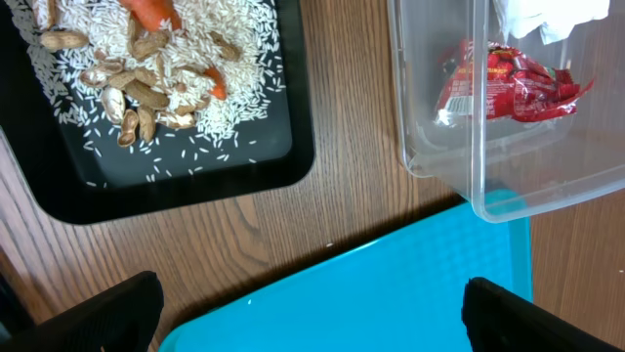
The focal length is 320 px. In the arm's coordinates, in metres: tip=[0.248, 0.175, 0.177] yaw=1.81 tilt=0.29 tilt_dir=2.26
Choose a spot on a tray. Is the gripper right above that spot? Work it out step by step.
Tray: pixel (90, 189)
Going straight down, the gripper lands at: (256, 147)
Error right in the picture ≈ -0.129 m
Error up in the picture ≈ -0.028 m
Picture right, in the arm's axes = (cos(yaw), sin(yaw)) = (cos(1.81), sin(1.81)) = (-0.237, 0.972)
Picture up, in the arm's axes = (-sin(yaw), cos(yaw)) = (-0.972, -0.237)
Move = error right * picture right + error up * picture up = -0.129 * (-0.237, 0.972) + (-0.028) * (-0.972, -0.237) = (0.058, -0.119) m
Goal = tip + move = (0.248, 0.175) + (0.058, -0.119) = (0.306, 0.056) m
Length of the move = sqrt(0.058^2 + (-0.119)^2) = 0.132 m
Lined up (within 0.02 m)? 0.132 >= 0.02, so no
